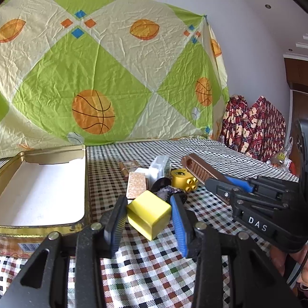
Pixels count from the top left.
- Could you tell me how far apart the yellow plastic cube @ (x=150, y=213) and the checked tablecloth @ (x=148, y=267) really are?
- 68 mm
- Could you tell me how far apart pixel (x=259, y=181) and pixel (x=191, y=56) really are?
- 686 mm
- Could you tell me how far apart pixel (x=180, y=94) and pixel (x=220, y=109) really are?
- 373 mm
- Could you tell me how far apart pixel (x=146, y=239) and pixel (x=246, y=89) really are?
- 1203 mm
- How much further away from here is pixel (x=191, y=56) than the checked tablecloth @ (x=148, y=267)?
- 479 mm
- Is the gap between the camera and the yellow plastic cube @ (x=150, y=213) smaller than 43 mm? Reply YES or NO.
- NO
- From this vantage point, how far off is pixel (x=146, y=239)?
- 148 mm
